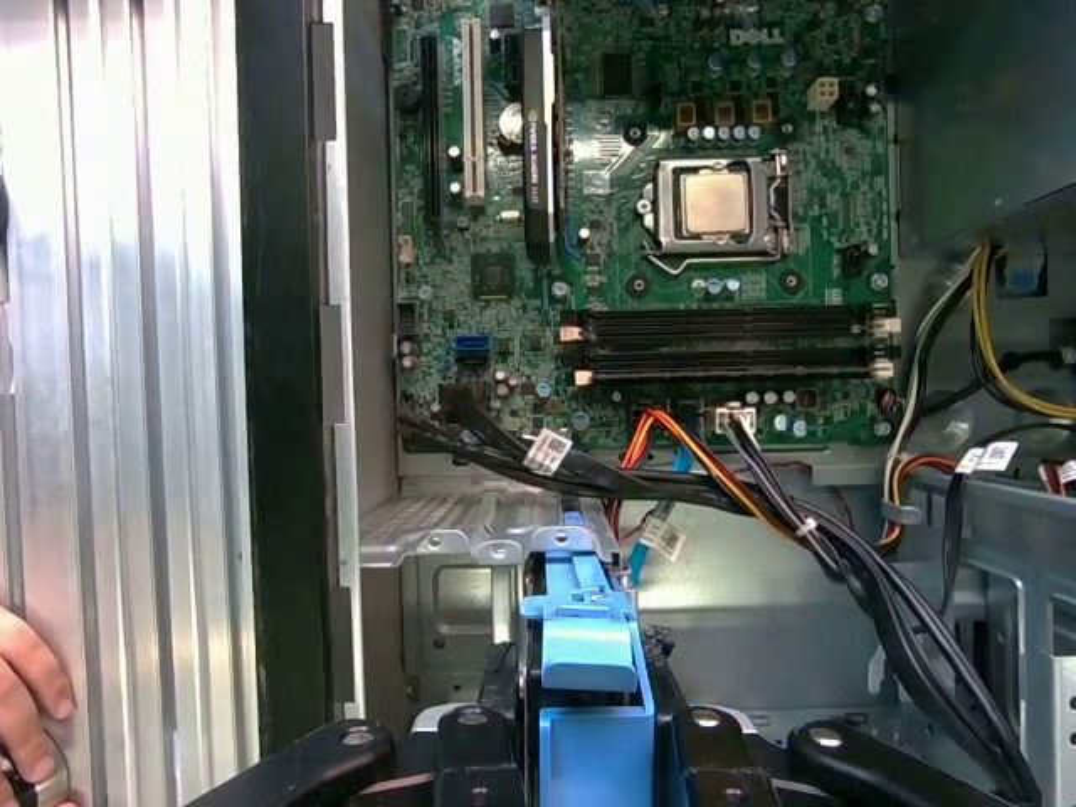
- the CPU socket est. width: 0.05 meters.
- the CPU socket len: 0.07 meters.
